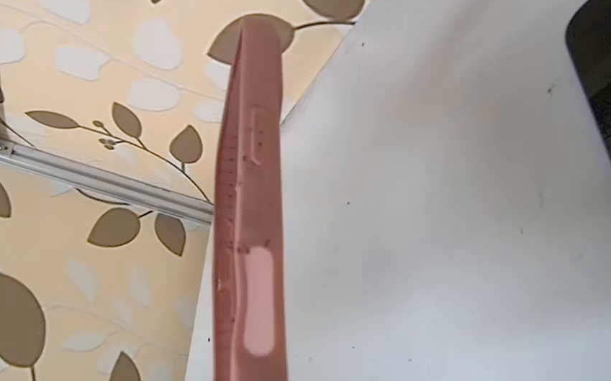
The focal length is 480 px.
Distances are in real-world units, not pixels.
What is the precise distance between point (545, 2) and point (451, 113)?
0.247 ft

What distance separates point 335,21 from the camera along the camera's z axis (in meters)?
0.555

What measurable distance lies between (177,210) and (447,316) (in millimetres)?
736

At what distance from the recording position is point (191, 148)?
2.588 feet

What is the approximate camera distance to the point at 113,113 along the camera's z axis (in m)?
0.726

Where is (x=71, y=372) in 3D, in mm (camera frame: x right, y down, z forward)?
(-381, 277, 749)

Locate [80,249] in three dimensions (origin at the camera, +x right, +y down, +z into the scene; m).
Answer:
(-0.403, 0.100, 0.831)

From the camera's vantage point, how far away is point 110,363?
78.2 centimetres

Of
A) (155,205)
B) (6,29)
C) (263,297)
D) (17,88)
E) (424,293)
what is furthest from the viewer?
(155,205)

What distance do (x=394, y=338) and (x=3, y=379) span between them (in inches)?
26.82

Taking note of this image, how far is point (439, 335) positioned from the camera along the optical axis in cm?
27.0

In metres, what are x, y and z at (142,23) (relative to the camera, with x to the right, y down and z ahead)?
(-0.200, -0.190, 0.574)

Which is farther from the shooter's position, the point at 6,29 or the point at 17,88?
the point at 17,88

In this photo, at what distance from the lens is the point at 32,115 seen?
2.445 ft

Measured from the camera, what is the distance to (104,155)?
828mm

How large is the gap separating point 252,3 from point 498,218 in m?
0.390

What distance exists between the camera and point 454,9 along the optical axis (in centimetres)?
34.8

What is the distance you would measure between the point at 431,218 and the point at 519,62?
94mm

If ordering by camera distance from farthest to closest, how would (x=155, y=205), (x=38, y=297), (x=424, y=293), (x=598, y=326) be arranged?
1. (x=155, y=205)
2. (x=38, y=297)
3. (x=424, y=293)
4. (x=598, y=326)

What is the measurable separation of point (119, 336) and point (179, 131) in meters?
0.351

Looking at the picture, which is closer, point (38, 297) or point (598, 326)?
point (598, 326)

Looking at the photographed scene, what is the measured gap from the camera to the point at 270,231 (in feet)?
0.340

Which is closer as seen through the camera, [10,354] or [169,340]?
[10,354]
